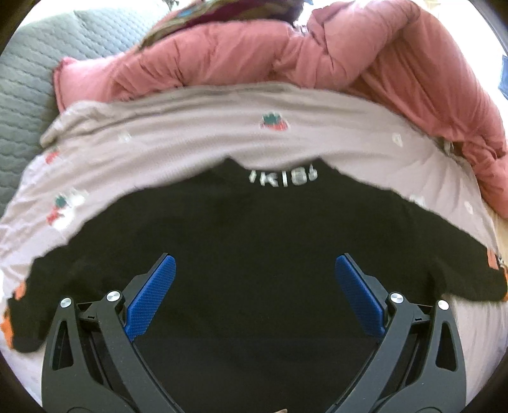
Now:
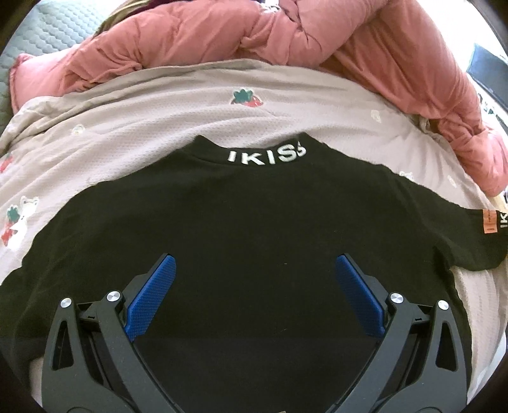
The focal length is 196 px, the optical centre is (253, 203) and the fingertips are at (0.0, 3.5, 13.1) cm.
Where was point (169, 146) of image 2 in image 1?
[203, 164]
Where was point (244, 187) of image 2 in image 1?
[259, 203]
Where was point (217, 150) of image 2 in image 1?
[240, 170]
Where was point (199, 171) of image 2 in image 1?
[225, 187]
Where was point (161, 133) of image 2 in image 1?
[198, 149]
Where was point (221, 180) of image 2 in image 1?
[241, 196]
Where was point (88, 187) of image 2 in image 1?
[135, 190]
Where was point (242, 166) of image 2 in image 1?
[260, 185]
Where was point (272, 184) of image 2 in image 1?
[282, 203]
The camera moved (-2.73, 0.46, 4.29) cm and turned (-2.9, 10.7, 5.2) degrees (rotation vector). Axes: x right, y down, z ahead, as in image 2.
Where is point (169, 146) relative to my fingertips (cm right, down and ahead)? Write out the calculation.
In image 1: (203, 164)
Lens distortion: too large to triangulate
Depth by eye ≈ 20.1 cm
Right of the camera ≈ -9.5 cm
Down from the camera ≈ -6.4 cm
Offset = (right, down, depth) - fingertips = (-9.5, -6.4, 20.1) - (0.0, 3.5, 13.1) = (-9.5, -9.9, 7.0) cm
Between the fingers? no
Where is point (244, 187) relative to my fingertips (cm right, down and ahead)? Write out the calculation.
In image 1: (259, 203)
Lens distortion: small
Corrected for the turn = (259, 203) rotated by (2.9, -10.7, -5.2) degrees = (222, 194)
Shift in x = 222 - 244 = -22 px
Pixels from centre = 222 - 253 = -31 px
Depth = (focal length * move right - pixels from centre * move ahead) / shift = (196 * (-2.73) - (-31) * 4.29) / (-22) = (-535.08 - (-132.99)) / (-22) = -402.09 / (-22) = 18.3 cm
Right of the camera = (x - centre x) * depth / focal length = (244 - 253) * 18.3 / 196 = -0.8 cm
Down from the camera = (y - centre y) * depth / focal length = (187 - 203) * 18.3 / 196 = -1.5 cm
Offset = (right, down, depth) - fingertips = (-0.8, -1.5, 18.3) - (0.0, 3.5, 13.1) = (-0.8, -5.0, 5.2) cm
Between the fingers? no
